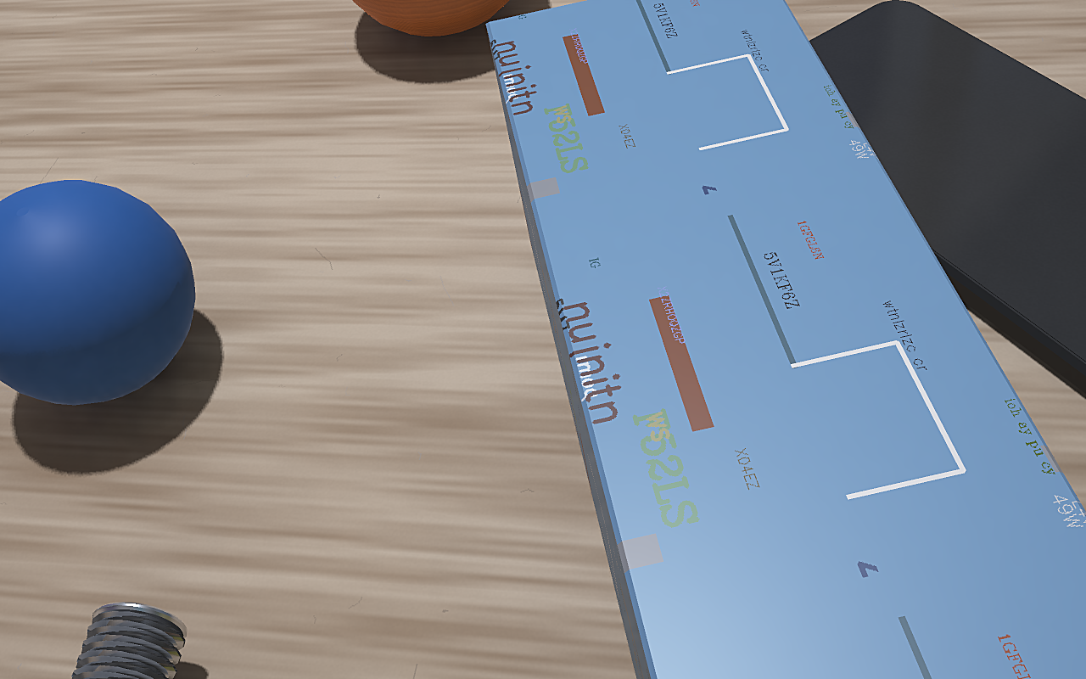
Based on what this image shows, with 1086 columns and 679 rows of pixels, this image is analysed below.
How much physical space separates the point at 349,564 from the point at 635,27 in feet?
0.450

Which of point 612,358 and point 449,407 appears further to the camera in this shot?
point 449,407

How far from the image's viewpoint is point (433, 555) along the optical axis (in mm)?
249

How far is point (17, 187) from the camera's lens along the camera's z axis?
35.7 centimetres

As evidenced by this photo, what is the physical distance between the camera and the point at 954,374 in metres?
0.173

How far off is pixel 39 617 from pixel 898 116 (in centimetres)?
25.7

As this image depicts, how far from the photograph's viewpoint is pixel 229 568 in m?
0.254

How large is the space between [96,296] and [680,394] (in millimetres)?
149

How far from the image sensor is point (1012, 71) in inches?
12.40

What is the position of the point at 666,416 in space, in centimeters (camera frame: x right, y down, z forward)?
(2.0, 1.2, 17.5)

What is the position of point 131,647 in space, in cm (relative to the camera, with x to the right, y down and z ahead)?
(-8.2, 6.1, 21.8)

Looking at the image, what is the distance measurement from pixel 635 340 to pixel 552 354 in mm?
97

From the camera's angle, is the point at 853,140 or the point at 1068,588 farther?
the point at 853,140

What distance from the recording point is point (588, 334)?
0.188 meters

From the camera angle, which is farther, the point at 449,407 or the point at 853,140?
the point at 449,407

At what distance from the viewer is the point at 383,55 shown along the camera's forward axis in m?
0.377

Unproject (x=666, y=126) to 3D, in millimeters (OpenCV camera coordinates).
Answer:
(25, -43, 221)

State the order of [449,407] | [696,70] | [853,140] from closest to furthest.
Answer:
1. [853,140]
2. [696,70]
3. [449,407]

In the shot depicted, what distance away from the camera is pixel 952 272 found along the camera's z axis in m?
0.272

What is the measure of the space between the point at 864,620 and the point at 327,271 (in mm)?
203

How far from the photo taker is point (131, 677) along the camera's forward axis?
0.216 metres

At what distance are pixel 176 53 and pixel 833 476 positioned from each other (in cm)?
31.6

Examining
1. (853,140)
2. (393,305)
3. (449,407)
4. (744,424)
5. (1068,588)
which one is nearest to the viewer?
(1068,588)
